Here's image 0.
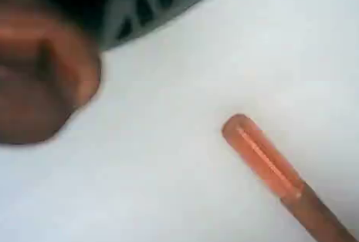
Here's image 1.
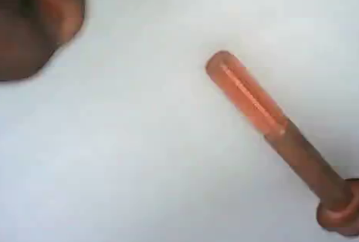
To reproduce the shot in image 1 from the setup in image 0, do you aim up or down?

down

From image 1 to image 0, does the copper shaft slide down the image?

yes

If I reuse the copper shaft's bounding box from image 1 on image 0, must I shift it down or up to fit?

down

